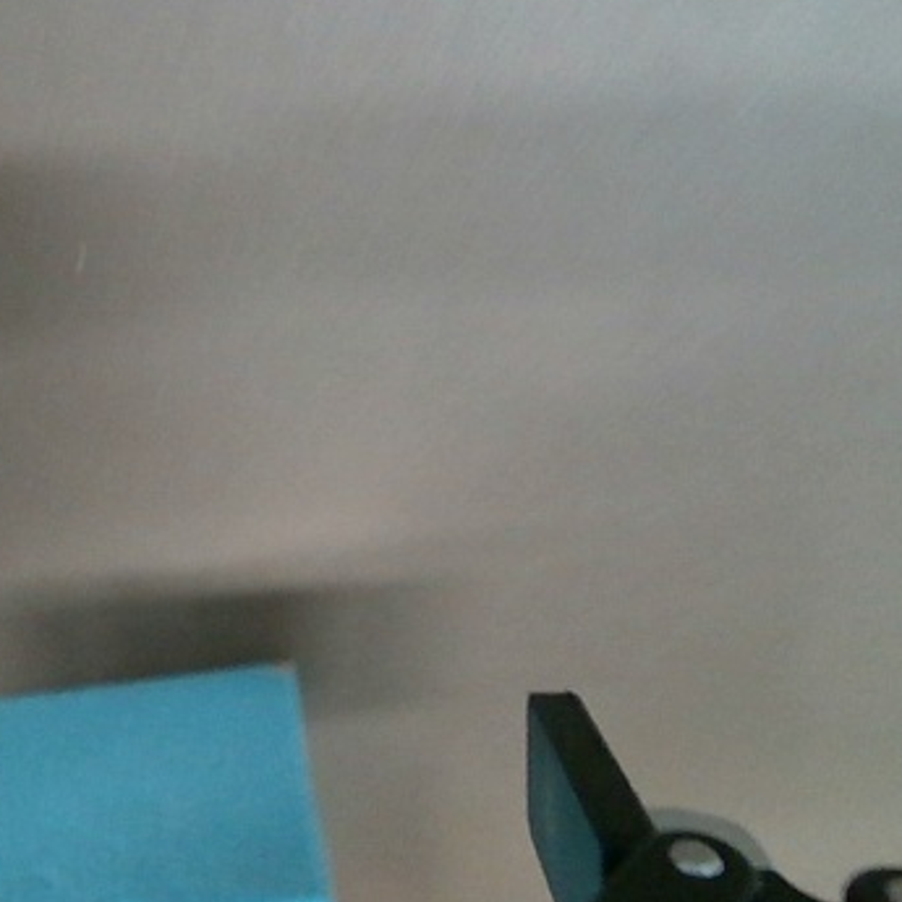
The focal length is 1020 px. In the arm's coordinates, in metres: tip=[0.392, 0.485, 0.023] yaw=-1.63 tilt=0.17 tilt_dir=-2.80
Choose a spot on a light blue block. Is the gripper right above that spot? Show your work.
Light blue block: at (129, 822)
Spot straight below the gripper: (235, 709)
Offset right in the image ≈ -0.016 m
Offset up in the image ≈ -0.004 m
Image right, in the arm's axes = (cos(yaw), sin(yaw)) = (cos(-1.63), sin(-1.63)) = (-0.059, -0.998)
Image up, in the arm's axes = (-sin(yaw), cos(yaw)) = (0.998, -0.059)
Move = offset right · image right + offset up · image up = -0.016 · (-0.059, -0.998) + (-0.004) · (0.998, -0.059) = (-0.003, 0.016) m
New position = tip + move = (0.392, 0.485) + (-0.003, 0.016) = (0.389, 0.501) m
Distance to move = √((-0.003)² + 0.016²) = 0.016 m
Lined up (within 0.02 m)? 0.016 < 0.02, so yes
